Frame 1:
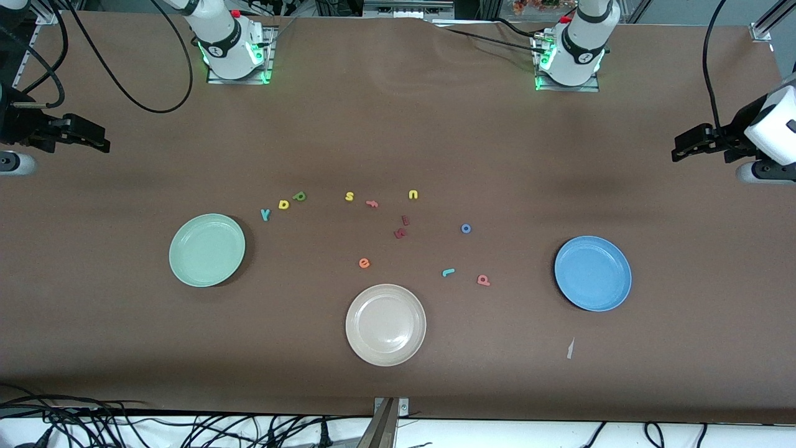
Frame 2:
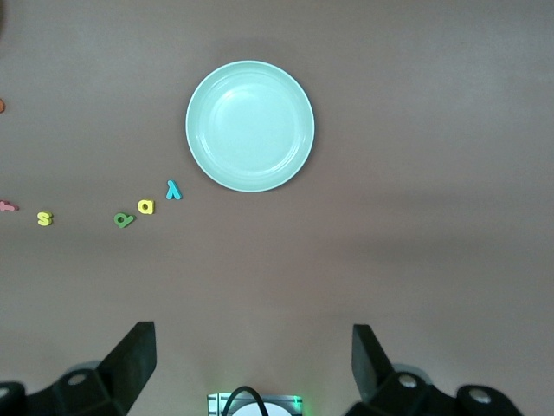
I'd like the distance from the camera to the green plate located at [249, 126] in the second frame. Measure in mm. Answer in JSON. {"value_mm": 534}
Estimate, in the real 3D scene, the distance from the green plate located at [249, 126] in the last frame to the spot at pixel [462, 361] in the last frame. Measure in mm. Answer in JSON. {"value_mm": 612}
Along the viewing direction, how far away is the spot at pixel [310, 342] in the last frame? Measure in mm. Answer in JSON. {"value_mm": 651}
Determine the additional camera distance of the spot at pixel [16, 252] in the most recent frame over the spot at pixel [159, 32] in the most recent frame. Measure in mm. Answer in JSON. {"value_mm": 104}
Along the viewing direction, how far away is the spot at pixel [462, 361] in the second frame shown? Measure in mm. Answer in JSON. {"value_mm": 659}
